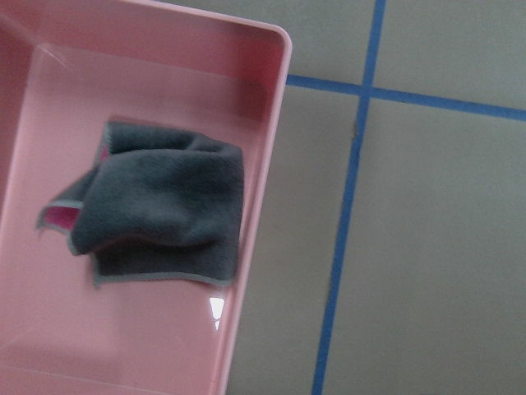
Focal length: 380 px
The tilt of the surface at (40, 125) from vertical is 88 degrees.
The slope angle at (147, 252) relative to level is 8 degrees.
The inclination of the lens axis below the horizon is 89 degrees.
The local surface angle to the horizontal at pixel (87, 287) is 0 degrees.
